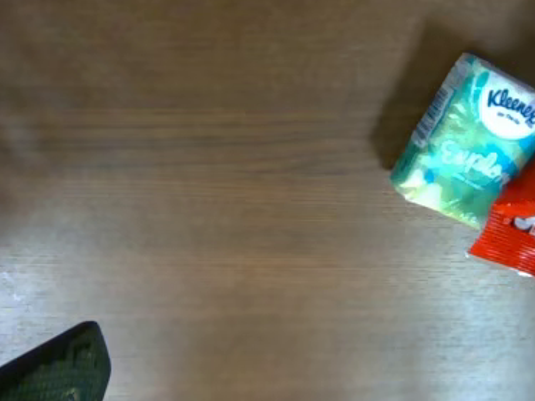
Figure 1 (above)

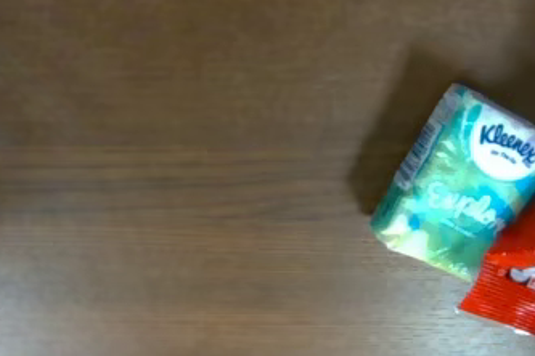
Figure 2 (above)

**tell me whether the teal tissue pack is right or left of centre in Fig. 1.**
right

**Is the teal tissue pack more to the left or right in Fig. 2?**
right

